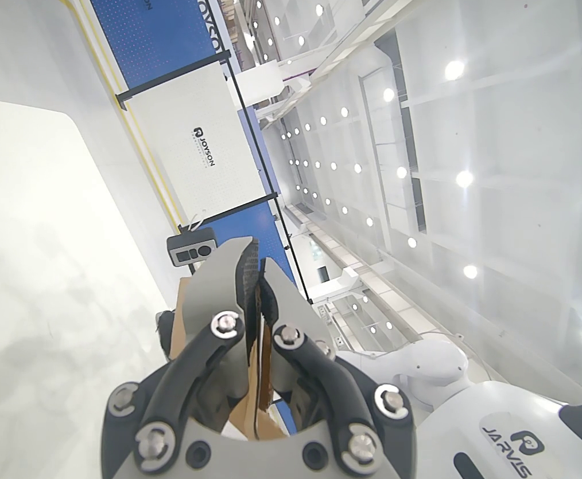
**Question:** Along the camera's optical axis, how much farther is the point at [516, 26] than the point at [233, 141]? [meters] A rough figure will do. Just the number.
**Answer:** 0.5

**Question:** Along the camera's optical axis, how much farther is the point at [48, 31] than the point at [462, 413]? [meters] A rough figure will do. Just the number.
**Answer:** 1.3

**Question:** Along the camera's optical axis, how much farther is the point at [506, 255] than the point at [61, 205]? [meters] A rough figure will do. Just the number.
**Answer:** 4.0

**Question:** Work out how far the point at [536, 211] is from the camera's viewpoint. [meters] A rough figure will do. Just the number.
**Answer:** 3.9

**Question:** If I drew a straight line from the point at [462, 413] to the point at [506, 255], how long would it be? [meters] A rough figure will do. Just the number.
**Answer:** 5.0

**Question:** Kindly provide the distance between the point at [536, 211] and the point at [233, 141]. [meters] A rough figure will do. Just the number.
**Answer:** 4.1

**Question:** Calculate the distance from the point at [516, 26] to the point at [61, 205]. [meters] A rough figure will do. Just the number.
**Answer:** 4.9

